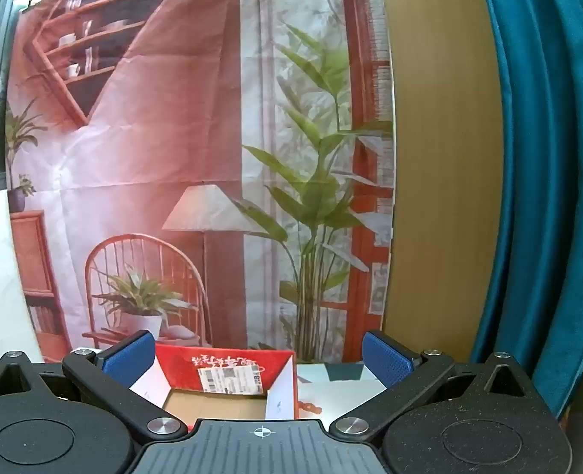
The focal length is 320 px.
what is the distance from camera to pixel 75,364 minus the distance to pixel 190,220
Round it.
-30 inches
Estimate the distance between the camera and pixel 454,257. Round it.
30 inches
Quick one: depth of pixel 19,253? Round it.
33 inches
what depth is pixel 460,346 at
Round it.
31 inches
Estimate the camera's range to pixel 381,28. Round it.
28 inches
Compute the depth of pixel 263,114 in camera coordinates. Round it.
30 inches
